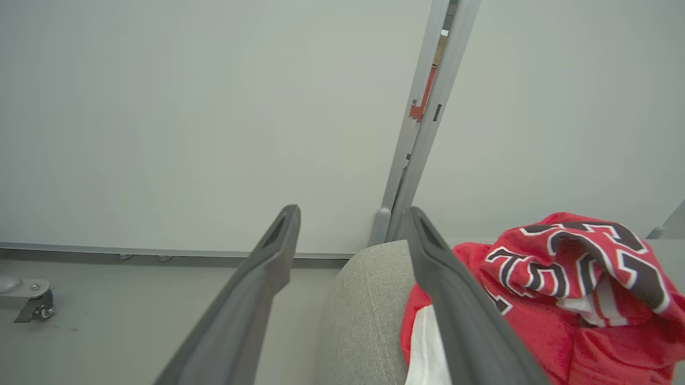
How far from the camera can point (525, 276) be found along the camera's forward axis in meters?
0.165

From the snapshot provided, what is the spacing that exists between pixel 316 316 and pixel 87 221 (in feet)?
1.866

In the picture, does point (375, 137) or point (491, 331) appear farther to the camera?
point (375, 137)

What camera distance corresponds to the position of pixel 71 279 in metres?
0.615

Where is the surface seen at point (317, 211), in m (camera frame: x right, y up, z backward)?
(-0.058, -0.048, -0.636)

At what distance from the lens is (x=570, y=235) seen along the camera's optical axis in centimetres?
16.2

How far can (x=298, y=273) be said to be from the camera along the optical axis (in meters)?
0.738

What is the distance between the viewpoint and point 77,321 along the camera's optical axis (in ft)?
1.751

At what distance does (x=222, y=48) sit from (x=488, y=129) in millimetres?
555

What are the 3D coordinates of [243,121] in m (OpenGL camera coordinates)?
(-0.191, 0.136, -0.511)

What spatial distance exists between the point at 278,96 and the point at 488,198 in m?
0.566

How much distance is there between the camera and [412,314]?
247 mm

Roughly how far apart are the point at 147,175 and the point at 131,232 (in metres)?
0.171

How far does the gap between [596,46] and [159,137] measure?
0.893m

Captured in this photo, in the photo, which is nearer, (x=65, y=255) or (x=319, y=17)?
(x=319, y=17)

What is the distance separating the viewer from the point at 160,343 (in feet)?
1.730

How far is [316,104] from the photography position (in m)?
0.512

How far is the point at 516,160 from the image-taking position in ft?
2.046

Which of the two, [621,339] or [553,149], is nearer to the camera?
[621,339]

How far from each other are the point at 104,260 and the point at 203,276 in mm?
272

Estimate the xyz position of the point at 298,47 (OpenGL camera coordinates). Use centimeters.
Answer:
(-7.5, 25.3, -45.9)

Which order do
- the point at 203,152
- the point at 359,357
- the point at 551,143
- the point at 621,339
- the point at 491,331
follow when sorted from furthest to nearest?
the point at 551,143 > the point at 203,152 > the point at 359,357 > the point at 621,339 > the point at 491,331

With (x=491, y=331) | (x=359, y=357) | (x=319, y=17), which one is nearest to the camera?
(x=491, y=331)
